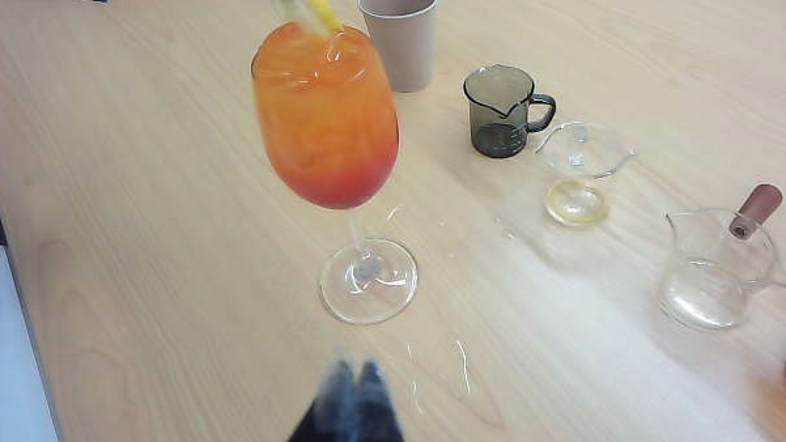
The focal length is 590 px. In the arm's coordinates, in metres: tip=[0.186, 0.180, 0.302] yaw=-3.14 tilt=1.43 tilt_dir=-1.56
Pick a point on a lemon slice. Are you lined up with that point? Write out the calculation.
Lemon slice: pixel (309, 3)
Spot straight below the gripper: below the image
Offset right in the image ~ -0.053 m
Offset up in the image ~ 0.229 m
Image right, in the arm's axes = (cos(yaw), sin(yaw)) = (cos(-3.14), sin(-3.14)) = (-1.000, -0.002)
Image up, in the arm's axes = (-sin(yaw), cos(yaw)) = (0.002, -1.000)
Move = offset right * image right + offset up * image up = -0.053 * (-1.000, -0.002) + 0.229 * (0.002, -1.000) = (0.053, -0.229) m
New position = tip + move = (0.186, 0.180) + (0.053, -0.229) = (0.239, -0.049) m
Length of the move = sqrt(0.053**2 + (-0.229)**2) = 0.235 m
Lined up (within 0.02 m)? 0.235 >= 0.02, so no
